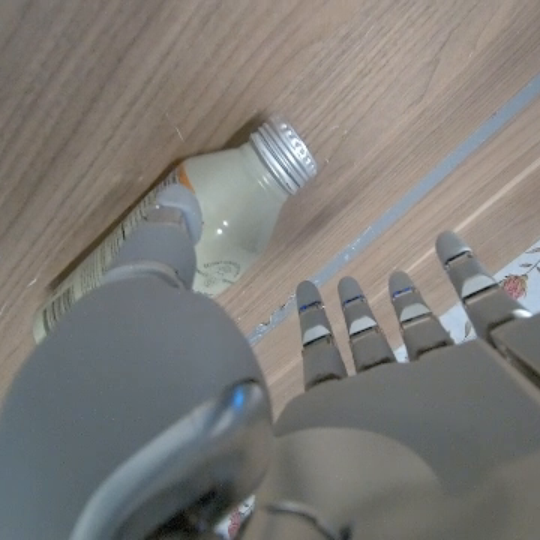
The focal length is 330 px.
Is the ribbed metal cap at <284, 152> narrow enough to go between the gripper's fingers at their full opening of 4 cm? Return JSON.
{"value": true}
The location of the bottle at <243, 179>: how do I move the ribbed metal cap at <284, 152> there, using the camera's left/right, up/down and forward/back? (Unit: cm) Count left and up and forward as positive. Return JSON.
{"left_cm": 2.1, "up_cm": -1.3, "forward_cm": 0.0}
